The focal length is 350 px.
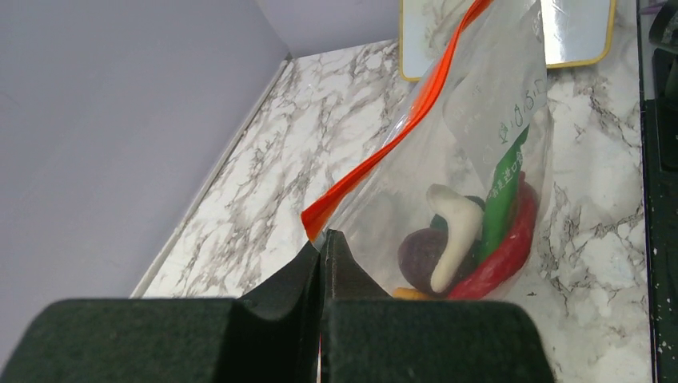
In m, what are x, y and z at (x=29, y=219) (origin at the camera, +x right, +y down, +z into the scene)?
(-0.469, 0.035, 0.514)

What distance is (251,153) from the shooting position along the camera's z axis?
740 mm

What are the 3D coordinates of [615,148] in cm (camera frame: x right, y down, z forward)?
(32.3, -5.7, 40.5)

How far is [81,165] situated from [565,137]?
0.728 metres

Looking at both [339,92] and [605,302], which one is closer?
[605,302]

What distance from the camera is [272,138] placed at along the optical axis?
29.02 inches

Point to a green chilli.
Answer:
(503, 192)

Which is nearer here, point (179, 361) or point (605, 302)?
point (179, 361)

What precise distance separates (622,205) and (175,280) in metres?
0.658

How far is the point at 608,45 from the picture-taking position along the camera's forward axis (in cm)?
44.2

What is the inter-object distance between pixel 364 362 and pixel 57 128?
2.248 ft

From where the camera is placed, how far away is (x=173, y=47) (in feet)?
2.248

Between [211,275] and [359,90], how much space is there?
0.447 meters

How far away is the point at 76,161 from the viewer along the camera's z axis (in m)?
0.559

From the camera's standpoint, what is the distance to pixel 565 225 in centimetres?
37.9

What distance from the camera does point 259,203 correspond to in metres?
0.632

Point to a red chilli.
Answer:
(504, 248)

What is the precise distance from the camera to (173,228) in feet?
2.334
